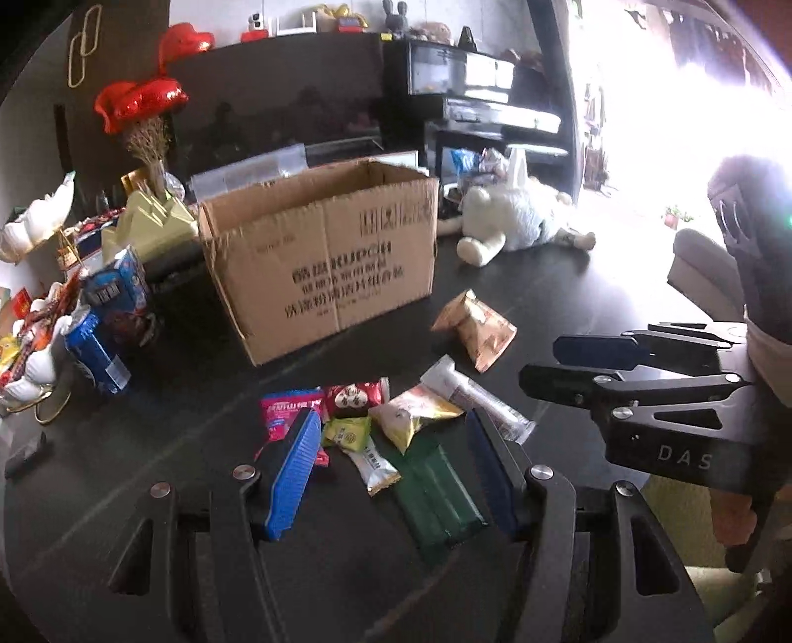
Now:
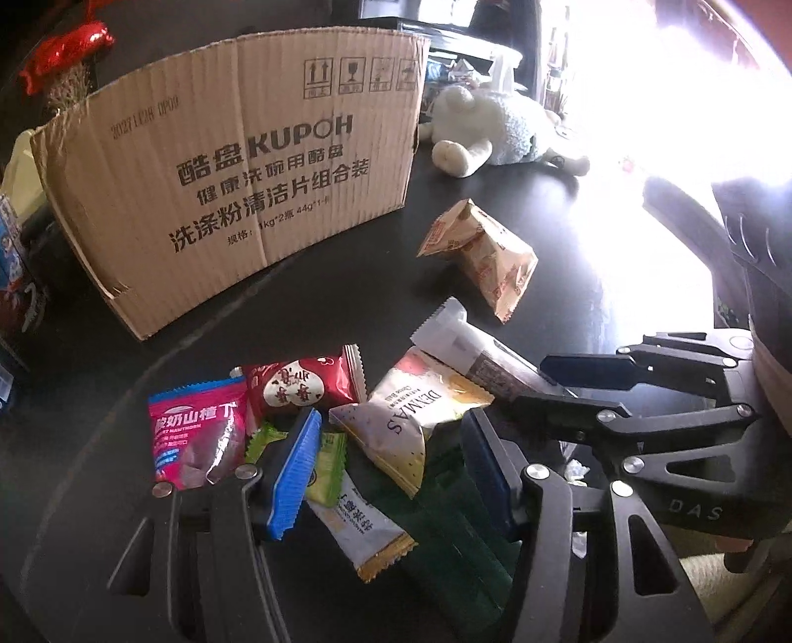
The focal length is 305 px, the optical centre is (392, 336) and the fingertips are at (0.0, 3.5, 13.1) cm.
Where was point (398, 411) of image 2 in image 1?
[401, 408]
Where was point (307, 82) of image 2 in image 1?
[362, 224]
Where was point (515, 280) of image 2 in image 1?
[493, 345]
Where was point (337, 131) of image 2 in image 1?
[382, 251]
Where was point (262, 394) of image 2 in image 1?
[334, 400]
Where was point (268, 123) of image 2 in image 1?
[342, 250]
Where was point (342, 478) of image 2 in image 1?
[368, 440]
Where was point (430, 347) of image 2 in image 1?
[430, 383]
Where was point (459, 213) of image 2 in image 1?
[459, 301]
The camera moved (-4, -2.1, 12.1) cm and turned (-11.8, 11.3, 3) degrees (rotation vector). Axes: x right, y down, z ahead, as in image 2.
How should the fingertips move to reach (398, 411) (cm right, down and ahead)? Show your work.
Match in image 1: (401, 408)
Lens distortion: small
Corrected for the turn = (401, 408) rotated by (11.8, -11.3, -3) degrees = (343, 345)
Disparity in y = 345 - 411 = -66 px
Pixels from centre = 345 - 336 = 9 px
Depth = (focal length * move down - pixels from centre * move ahead) / disparity = (305 * (-2.1) - 9 * 12.1) / (-66) = (-640.5 - 108.9) / (-66) = -749.4 / (-66) = 11.4 cm
Right of the camera = (x - centre x) * depth / focal length = (398 - 392) * 11.4 / 305 = 0.2 cm
Down from the camera = (y - centre y) * depth / focal length = (411 - 336) * 11.4 / 305 = 2.8 cm
From the fingertips = (right, down, depth) - fingertips = (0.2, 2.8, 11.4) - (0.0, 3.5, 13.1) = (0.2, -0.7, -1.7) cm
Is that point where the fingertips would close? maybe
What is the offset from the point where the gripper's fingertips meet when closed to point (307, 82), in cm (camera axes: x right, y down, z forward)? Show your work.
Match in image 1: (362, 224)
Lens distortion: too large to triangulate
Depth by eye: about 11.2 cm
Right of the camera: about -4.4 cm
Down from the camera: about -13.2 cm
From the fingertips = (right, down, depth) - fingertips = (-4.4, -13.2, 11.2) - (0.0, 3.5, 13.1) = (-4.4, -16.7, -1.9) cm
Is that point where the fingertips would close? no
